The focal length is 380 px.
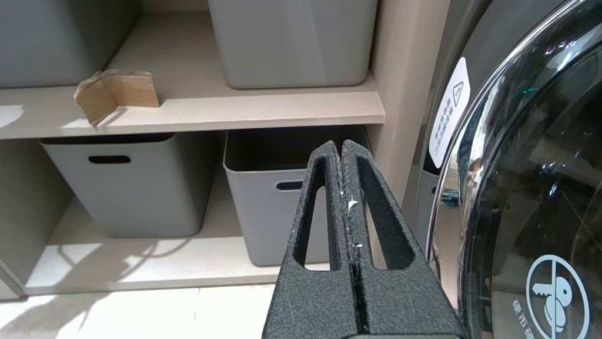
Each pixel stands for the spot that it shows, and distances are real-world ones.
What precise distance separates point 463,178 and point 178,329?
67.9cm

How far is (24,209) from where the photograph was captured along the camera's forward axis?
0.784 meters

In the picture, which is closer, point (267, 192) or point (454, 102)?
point (454, 102)

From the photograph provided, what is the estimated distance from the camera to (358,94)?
0.577 metres

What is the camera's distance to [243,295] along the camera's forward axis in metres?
0.808

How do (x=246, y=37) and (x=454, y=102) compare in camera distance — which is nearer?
(x=454, y=102)

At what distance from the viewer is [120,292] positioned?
2.672 feet

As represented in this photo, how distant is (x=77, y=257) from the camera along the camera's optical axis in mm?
834

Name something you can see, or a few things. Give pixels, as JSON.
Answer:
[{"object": "washing machine door", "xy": [577, 159]}]

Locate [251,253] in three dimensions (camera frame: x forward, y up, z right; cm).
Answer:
(78.1, -17.5, -10.2)

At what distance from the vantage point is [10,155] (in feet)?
2.464

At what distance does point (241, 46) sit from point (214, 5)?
0.219ft

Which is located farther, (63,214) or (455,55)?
(63,214)

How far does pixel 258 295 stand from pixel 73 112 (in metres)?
0.499

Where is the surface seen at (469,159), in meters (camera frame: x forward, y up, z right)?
(0.276, 0.007, 0.126)

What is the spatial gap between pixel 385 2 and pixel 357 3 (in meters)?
0.037

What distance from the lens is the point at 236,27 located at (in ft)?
1.702

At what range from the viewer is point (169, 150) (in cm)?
70.0
